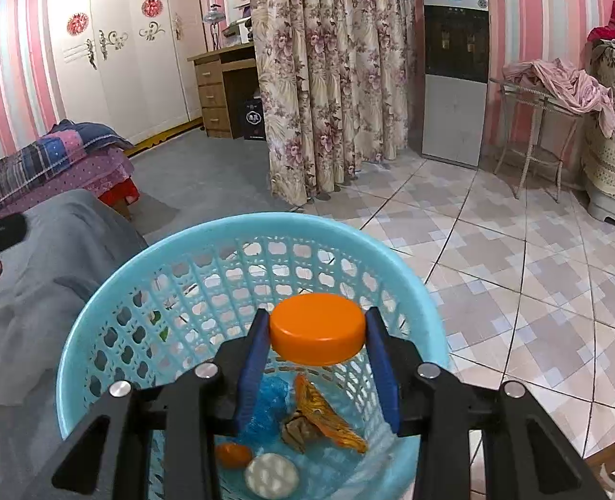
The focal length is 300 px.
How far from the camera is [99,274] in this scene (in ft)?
0.938

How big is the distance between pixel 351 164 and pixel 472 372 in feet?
3.182

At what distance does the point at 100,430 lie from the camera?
0.163 feet

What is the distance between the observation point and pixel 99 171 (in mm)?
1027

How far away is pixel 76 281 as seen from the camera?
9.37 inches

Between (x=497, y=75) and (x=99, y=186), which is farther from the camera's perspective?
(x=497, y=75)

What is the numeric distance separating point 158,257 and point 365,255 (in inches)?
6.76

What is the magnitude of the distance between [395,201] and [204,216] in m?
0.837

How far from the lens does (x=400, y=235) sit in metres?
1.020

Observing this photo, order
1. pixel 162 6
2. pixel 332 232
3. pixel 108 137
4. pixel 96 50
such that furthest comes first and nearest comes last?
pixel 162 6 → pixel 96 50 → pixel 108 137 → pixel 332 232

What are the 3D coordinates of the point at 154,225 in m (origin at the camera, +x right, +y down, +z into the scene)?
(-0.722, -0.109, 1.267)

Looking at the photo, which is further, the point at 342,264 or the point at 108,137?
the point at 108,137

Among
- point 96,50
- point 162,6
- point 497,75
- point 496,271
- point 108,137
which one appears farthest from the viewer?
point 162,6

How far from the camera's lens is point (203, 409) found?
0.063 metres

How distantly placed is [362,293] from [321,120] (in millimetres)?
946

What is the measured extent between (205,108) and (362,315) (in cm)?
253.0

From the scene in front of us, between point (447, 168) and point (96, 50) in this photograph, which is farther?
point (96, 50)

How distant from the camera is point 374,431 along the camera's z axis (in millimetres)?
232

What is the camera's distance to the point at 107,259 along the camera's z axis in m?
0.322

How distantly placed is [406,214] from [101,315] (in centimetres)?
110.0

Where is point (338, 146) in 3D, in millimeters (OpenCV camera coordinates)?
(124, -417, 1145)

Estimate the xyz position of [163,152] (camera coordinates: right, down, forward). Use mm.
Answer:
(-1231, -815, 2213)

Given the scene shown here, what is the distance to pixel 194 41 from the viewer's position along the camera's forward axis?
2285 millimetres
